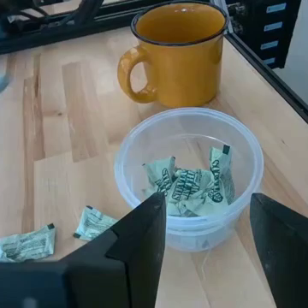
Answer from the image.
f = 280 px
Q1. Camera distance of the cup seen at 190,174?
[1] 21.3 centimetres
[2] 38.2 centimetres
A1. 1

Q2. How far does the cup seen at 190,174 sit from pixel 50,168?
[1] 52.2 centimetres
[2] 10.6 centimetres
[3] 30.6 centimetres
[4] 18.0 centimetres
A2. 4

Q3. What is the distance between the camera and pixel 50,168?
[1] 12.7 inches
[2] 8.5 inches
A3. 1

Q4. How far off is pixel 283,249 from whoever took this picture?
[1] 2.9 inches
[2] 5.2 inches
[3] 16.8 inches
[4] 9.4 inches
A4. 1

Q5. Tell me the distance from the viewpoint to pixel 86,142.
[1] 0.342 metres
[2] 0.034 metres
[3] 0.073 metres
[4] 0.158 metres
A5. 1

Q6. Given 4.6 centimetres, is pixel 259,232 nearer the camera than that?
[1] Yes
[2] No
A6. 2

